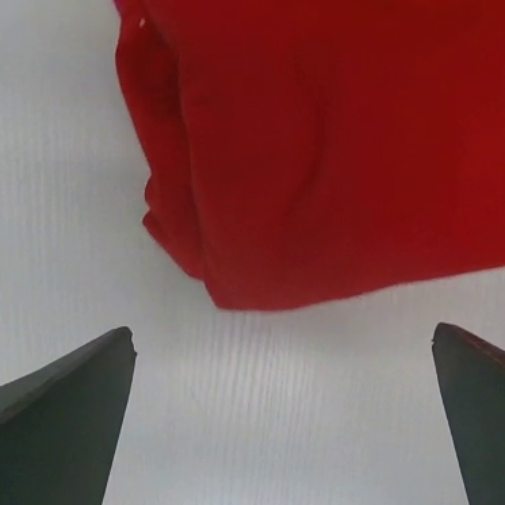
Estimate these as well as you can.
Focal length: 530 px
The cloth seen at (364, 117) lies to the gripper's right.
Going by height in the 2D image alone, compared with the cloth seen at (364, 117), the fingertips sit lower.
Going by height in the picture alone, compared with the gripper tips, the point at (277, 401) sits lower.
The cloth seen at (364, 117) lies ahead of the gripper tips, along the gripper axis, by 8.4 cm.
